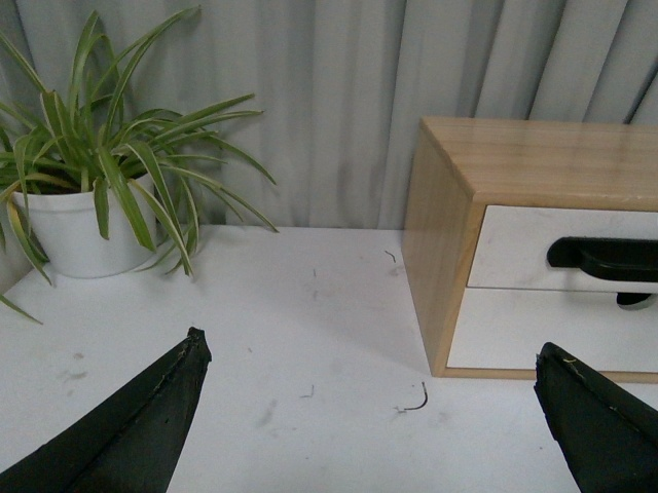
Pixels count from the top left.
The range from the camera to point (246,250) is 655 millimetres.
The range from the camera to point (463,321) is 391 millimetres.
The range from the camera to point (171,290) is 558 millimetres.
